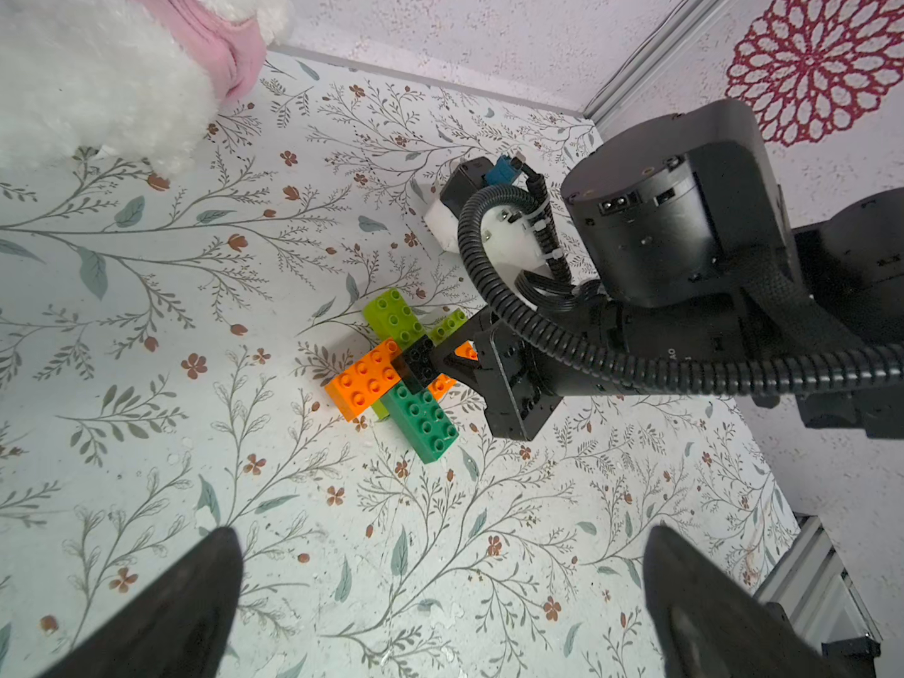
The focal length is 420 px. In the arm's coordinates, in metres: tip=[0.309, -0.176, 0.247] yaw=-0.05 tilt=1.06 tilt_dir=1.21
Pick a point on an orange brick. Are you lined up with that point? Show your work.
Orange brick: pixel (359, 386)
Spot straight below the gripper: (271, 558)
Gap right in the image ≈ 0.038 m
Gap up in the image ≈ 0.108 m
Image right, in the arm's axes = (cos(yaw), sin(yaw)) = (cos(-0.05), sin(-0.05)) = (0.999, -0.050)
Image up, in the arm's axes = (-sin(yaw), cos(yaw)) = (0.050, 0.999)
Move = gap right · image right + gap up · image up = 0.038 · (0.999, -0.050) + 0.108 · (0.050, 0.999) = (0.043, 0.106) m
Target = tip + move = (0.309, -0.176) + (0.043, 0.106) = (0.352, -0.070) m
Distance to move = √(0.043² + 0.106²) = 0.114 m
Lined up (within 0.02 m)? 0.114 ≥ 0.02, so no
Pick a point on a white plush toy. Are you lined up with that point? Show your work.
White plush toy: pixel (120, 54)
Spot straight below the gripper: (271, 558)
Gap right in the image ≈ -0.156 m
Gap up in the image ≈ 0.256 m
Image right, in the arm's axes = (cos(yaw), sin(yaw)) = (cos(-0.05), sin(-0.05)) = (0.999, -0.050)
Image up, in the arm's axes = (-sin(yaw), cos(yaw)) = (0.050, 0.999)
Move = gap right · image right + gap up · image up = -0.156 · (0.999, -0.050) + 0.256 · (0.050, 0.999) = (-0.143, 0.264) m
Target = tip + move = (0.309, -0.176) + (-0.143, 0.264) = (0.166, 0.088) m
Distance to move = √((-0.143)² + 0.264²) = 0.300 m
Lined up (within 0.02 m)? 0.300 ≥ 0.02, so no
